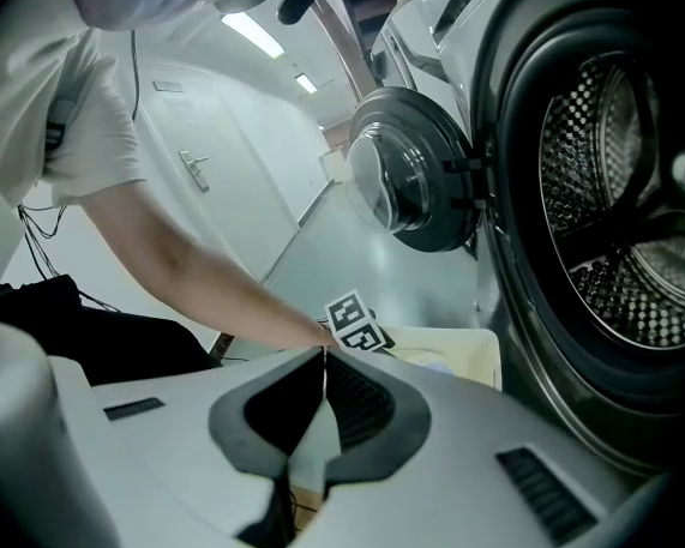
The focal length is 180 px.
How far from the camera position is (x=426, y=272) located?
82.1 centimetres

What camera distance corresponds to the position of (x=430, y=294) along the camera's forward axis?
722 millimetres

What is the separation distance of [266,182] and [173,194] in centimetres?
107.0

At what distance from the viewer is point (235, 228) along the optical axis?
1195mm

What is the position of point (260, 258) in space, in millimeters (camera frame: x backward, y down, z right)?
(-1402, -125, -675)

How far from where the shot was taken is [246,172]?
4.570ft

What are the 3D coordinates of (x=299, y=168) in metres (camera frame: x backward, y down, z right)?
(-2.534, -1.672, -0.667)

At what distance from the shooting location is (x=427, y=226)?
1.475 ft

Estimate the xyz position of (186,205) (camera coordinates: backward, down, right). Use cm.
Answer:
(-83.1, -41.0, -95.1)

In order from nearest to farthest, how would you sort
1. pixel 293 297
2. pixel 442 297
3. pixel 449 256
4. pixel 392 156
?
pixel 392 156 < pixel 442 297 < pixel 449 256 < pixel 293 297

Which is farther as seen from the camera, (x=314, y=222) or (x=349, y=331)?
(x=314, y=222)

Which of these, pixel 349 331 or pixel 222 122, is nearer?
pixel 349 331

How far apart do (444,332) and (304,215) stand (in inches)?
88.34

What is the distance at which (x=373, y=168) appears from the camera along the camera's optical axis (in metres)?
0.389

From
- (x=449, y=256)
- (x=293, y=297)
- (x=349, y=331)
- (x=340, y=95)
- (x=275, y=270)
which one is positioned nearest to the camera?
(x=349, y=331)

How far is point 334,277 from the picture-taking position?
109.2cm

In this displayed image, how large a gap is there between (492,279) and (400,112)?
44.3cm

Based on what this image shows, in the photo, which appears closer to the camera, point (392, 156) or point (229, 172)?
point (392, 156)

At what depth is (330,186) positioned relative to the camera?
3774 mm

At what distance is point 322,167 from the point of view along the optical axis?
3711 mm

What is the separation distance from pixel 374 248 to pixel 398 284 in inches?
15.49

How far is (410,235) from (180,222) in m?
1.188

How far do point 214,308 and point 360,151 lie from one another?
0.489m
